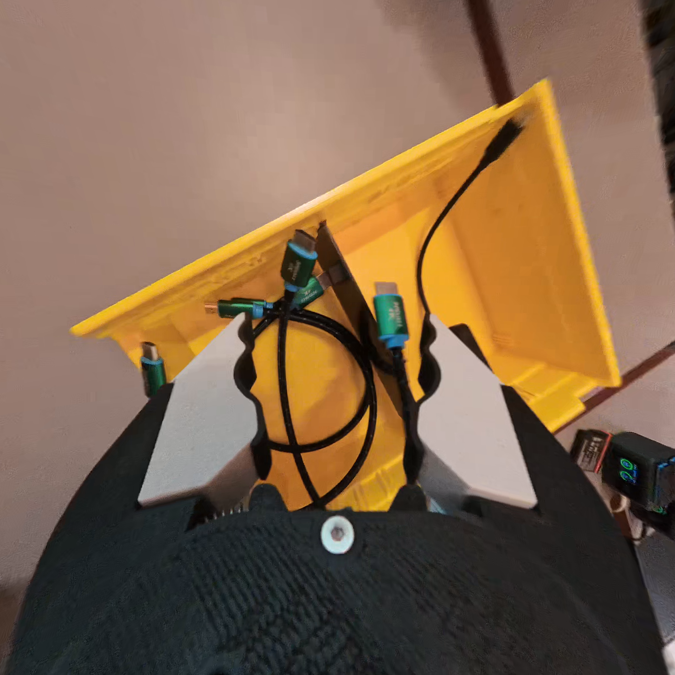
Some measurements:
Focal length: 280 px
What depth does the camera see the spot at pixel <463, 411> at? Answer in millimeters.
78
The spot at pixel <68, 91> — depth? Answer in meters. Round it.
0.19
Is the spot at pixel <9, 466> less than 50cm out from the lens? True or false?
True
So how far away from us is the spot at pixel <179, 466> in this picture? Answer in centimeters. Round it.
6
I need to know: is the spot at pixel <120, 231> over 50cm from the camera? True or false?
False
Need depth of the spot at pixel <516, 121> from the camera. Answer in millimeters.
174
